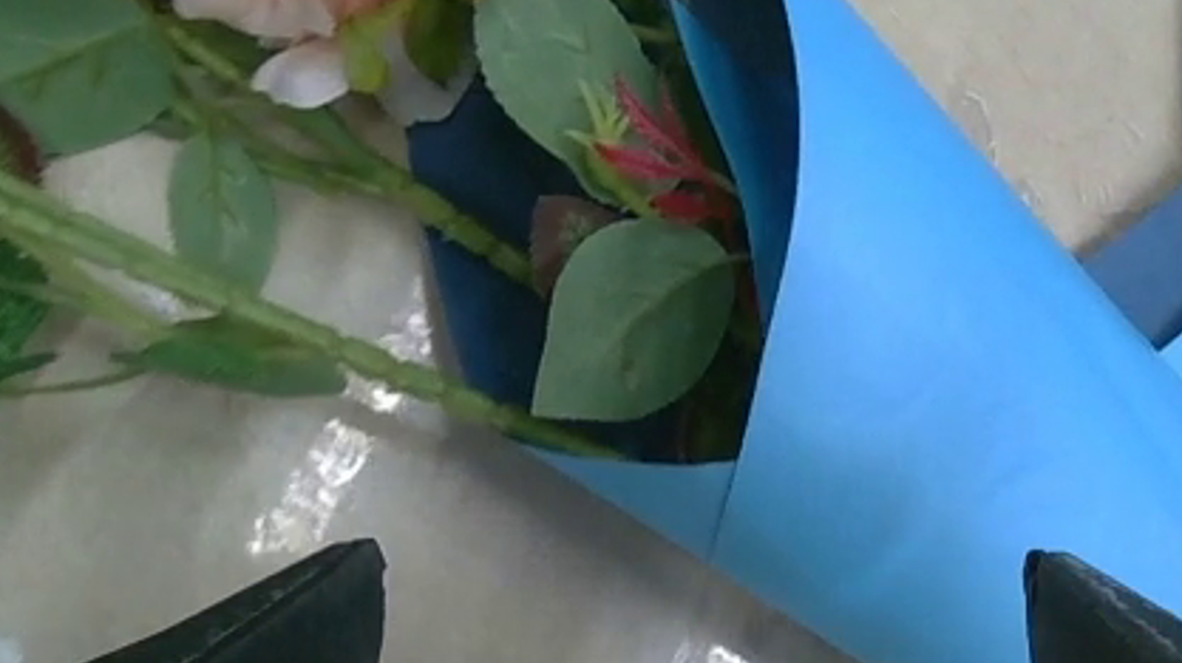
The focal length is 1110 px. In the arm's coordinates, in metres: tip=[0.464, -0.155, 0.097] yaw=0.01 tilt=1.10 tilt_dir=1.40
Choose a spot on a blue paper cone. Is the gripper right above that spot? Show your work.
Blue paper cone: pixel (979, 432)
Spot straight below the gripper: (583, 598)
Gap right in the image ≈ 0.050 m
Gap up in the image ≈ 0.024 m
Image right, in the arm's axes = (cos(yaw), sin(yaw)) = (cos(0.01), sin(0.01)) = (1.000, 0.010)
Image up, in the arm's axes = (-sin(yaw), cos(yaw)) = (-0.010, 1.000)
Move = gap right × image right + gap up × image up = 0.050 × (1.000, 0.010) + 0.024 × (-0.010, 1.000) = (0.050, 0.025) m
New position = tip + move = (0.464, -0.155) + (0.050, 0.025) = (0.514, -0.130) m
Distance to move = √(0.050² + 0.025²) = 0.056 m
Lined up (within 0.02 m)? 0.056 ≥ 0.02, so no
